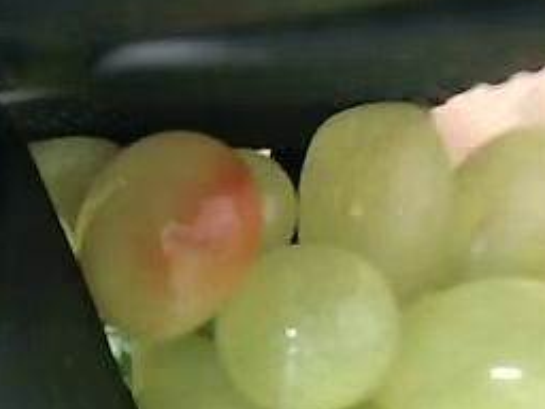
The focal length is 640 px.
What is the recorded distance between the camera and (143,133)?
3.34 inches

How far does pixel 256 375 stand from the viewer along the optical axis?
85 millimetres

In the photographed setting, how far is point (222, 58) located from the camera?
6.9 centimetres

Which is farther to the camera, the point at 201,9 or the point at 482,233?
the point at 482,233

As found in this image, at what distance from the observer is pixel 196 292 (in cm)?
8.2

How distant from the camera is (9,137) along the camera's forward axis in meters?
0.059

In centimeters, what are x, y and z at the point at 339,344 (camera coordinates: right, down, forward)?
(0.8, 1.8, 8.3)

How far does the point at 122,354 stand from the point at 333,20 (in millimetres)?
52

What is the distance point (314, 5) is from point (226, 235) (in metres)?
0.028

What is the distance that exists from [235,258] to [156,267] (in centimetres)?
1.1

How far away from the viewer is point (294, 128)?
0.094m

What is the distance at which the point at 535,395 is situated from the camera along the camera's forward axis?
84 millimetres

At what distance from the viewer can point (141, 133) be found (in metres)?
0.085

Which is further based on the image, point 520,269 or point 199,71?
point 520,269

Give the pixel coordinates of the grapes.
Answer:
(380, 358)

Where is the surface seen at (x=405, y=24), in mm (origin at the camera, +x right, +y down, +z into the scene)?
(13, -18, 75)

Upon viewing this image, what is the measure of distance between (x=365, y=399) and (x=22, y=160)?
0.058 m
